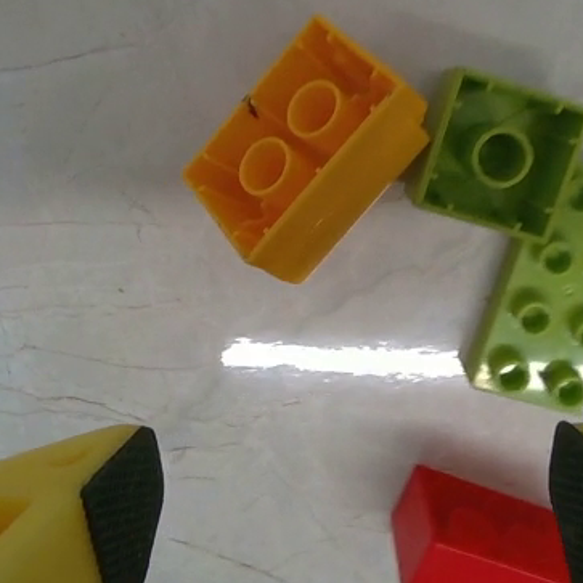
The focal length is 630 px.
- gripper opening for the yellow-orange lego at x=325, y=132: 46 mm.
- the green brick at x=500, y=156 depth: 143 mm.
- sensor-to-yellow-orange lego at x=325, y=132 distance: 128 mm.
